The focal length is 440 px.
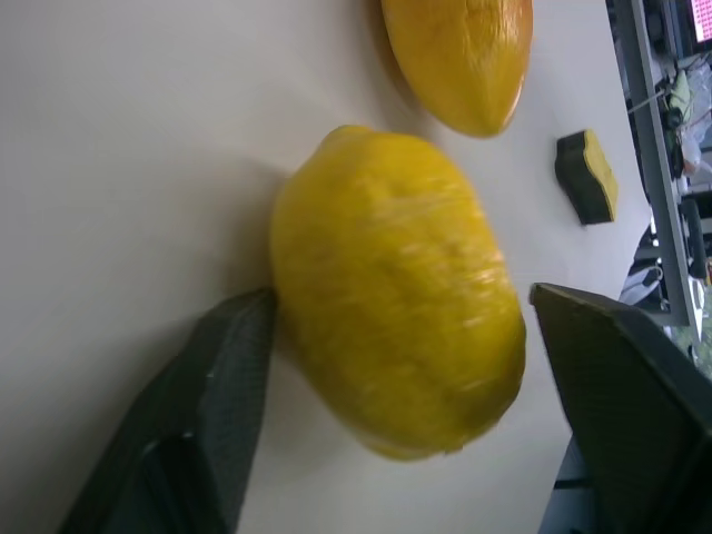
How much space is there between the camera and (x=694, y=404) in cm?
5.8

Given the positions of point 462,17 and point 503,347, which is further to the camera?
point 462,17

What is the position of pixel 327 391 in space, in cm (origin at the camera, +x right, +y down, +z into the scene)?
(-0.6, 2.4, 8.6)

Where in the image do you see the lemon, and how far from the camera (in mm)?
(395, 290), 78 mm

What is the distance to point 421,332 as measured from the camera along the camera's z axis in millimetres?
78

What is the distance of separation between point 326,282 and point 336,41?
0.103 m

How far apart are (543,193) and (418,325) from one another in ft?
0.776

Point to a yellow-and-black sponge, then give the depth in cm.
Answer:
(586, 174), 29.5 cm

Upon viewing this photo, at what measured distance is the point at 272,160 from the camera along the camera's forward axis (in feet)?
0.386

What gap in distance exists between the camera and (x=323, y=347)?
0.083m

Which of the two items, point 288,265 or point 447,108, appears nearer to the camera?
point 288,265

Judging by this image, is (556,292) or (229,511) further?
(556,292)

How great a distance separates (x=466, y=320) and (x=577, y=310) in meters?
0.022

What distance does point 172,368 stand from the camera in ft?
0.214

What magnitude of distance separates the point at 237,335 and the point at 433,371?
34 mm

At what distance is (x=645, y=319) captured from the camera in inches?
2.79

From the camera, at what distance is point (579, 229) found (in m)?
0.324

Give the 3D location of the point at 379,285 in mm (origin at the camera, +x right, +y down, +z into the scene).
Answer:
(4, 3, 78)

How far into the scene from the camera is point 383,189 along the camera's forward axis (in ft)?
0.266
